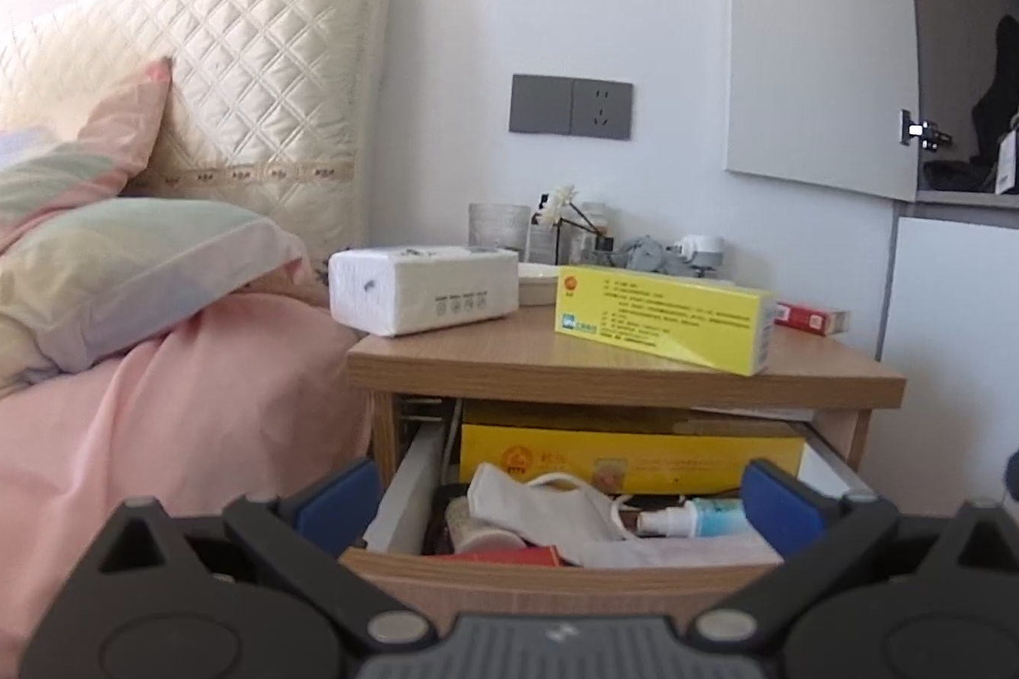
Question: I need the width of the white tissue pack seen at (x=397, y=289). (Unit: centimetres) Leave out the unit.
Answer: 6.0

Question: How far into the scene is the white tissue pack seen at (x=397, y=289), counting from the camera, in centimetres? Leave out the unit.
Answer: 37.0

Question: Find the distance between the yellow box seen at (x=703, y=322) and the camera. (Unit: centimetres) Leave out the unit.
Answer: 35.7

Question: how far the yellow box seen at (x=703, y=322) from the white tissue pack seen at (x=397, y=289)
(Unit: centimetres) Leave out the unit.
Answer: 20.7

